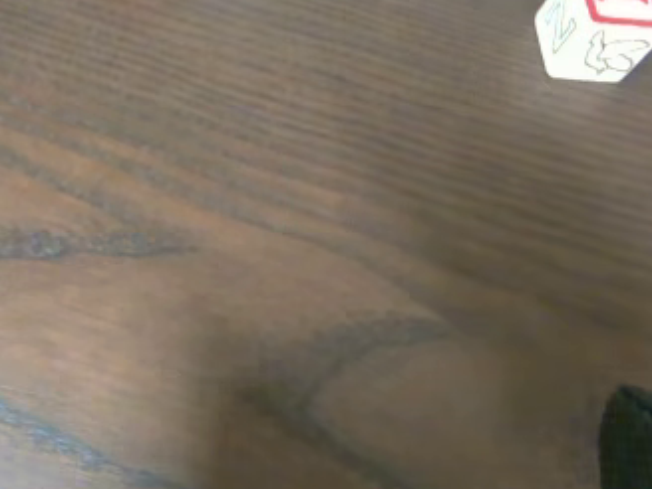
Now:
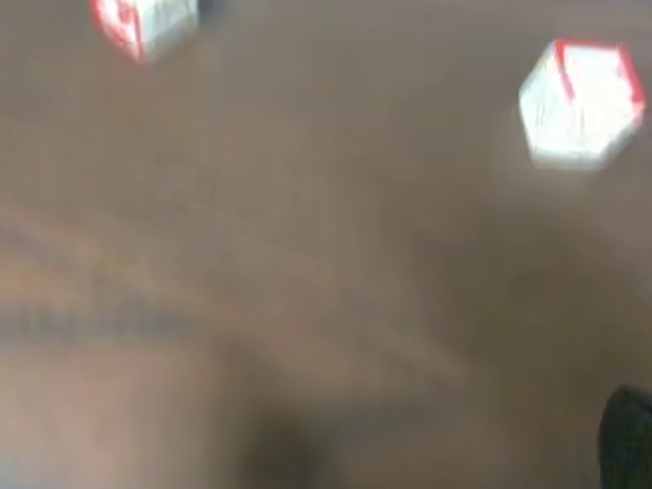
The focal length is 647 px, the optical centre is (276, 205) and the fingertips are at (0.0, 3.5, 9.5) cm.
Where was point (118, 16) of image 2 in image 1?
out of view
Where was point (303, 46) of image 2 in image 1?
out of view
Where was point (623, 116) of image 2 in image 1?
[644, 42]
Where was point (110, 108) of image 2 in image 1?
[103, 23]
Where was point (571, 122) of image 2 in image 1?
[589, 48]
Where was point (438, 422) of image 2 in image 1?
[432, 347]
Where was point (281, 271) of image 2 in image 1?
[281, 191]
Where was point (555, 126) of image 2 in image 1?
[572, 54]
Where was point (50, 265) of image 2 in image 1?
[42, 185]
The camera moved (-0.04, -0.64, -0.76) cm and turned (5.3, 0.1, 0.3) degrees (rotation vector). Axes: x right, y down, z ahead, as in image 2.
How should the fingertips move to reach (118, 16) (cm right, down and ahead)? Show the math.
Match in image 1: out of view, so can't triangulate
Depth by eye ≈ 24.7 cm
Right of the camera = (x - centre x) * depth / focal length = (118 - 276) * 24.7 / 647 = -6.0 cm
Down from the camera = (y - centre y) * depth / focal length = (16 - 205) * 24.7 / 647 = -7.2 cm
From the fingertips = (right, down, depth) - fingertips = (-6.0, -7.2, 24.7) - (0.0, 3.5, 9.5) = (-6.0, -10.7, 15.2) cm
Between the fingers? no
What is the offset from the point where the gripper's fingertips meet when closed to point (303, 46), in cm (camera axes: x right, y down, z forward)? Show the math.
Match in image 1: out of view, so can't triangulate
Depth by eye ≈ 26.5 cm
Right of the camera = (x - centre x) * depth / focal length = (303 - 276) * 26.5 / 647 = 1.1 cm
Down from the camera = (y - centre y) * depth / focal length = (46 - 205) * 26.5 / 647 = -6.5 cm
From the fingertips = (right, down, depth) - fingertips = (1.1, -6.5, 26.5) - (0.0, 3.5, 9.5) = (1.1, -10.0, 17.0) cm
Between the fingers? no
